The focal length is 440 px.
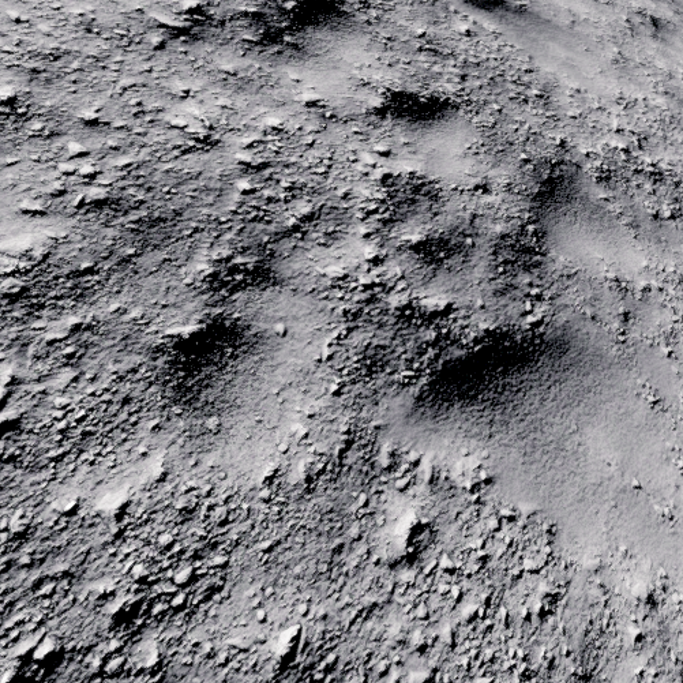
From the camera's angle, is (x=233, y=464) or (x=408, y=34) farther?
(x=408, y=34)

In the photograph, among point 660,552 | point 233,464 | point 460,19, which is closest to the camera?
point 233,464

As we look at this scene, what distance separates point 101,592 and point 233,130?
2.17m

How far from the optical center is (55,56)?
2.29 meters

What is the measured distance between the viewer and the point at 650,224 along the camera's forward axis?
3271 millimetres

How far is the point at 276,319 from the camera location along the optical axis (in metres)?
1.96

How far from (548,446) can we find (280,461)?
1.31 meters

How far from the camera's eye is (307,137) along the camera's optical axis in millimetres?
2543

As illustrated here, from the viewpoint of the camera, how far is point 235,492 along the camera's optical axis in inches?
62.9

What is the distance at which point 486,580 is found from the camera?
171cm

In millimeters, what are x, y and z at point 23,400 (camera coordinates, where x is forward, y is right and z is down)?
(1556, -1077, 200)

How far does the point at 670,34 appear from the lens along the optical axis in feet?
19.4

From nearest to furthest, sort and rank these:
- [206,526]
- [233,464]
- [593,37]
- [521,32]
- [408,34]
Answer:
[206,526] < [233,464] < [408,34] < [521,32] < [593,37]

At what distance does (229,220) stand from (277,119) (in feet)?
2.71

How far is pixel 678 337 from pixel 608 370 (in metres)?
0.77

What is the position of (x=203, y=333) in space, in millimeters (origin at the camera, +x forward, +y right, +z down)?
(1834, -560, -33)

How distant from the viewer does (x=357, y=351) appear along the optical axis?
79.0 inches

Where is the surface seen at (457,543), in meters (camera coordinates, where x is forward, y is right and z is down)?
(1.74, 0.47, 0.82)

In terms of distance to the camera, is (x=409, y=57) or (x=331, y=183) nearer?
(x=331, y=183)

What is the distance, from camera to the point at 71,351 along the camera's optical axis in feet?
5.47

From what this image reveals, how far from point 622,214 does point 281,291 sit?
9.14 feet

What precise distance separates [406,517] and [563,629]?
2.55 feet
